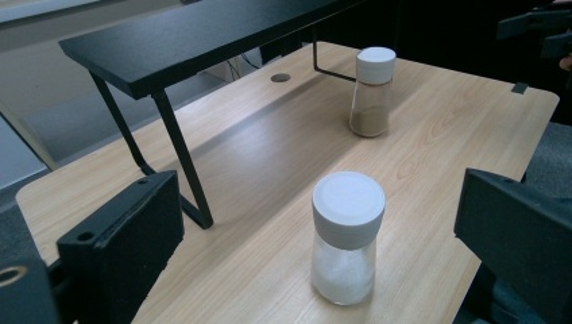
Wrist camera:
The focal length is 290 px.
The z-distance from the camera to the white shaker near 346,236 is 10 inches.
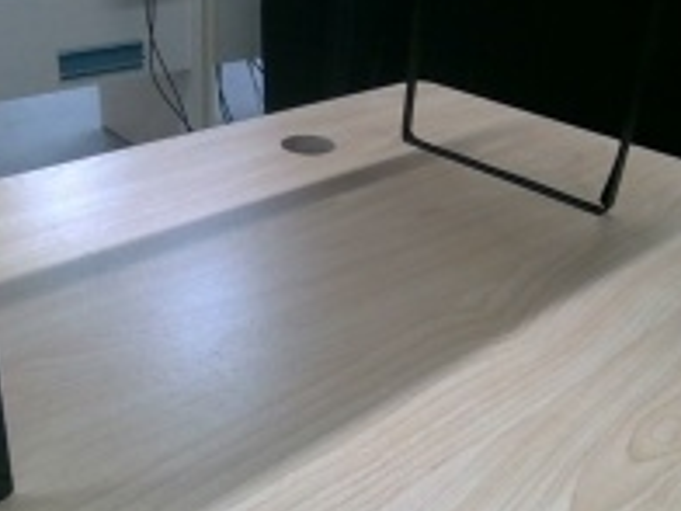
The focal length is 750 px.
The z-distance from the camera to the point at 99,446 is 14 inches.
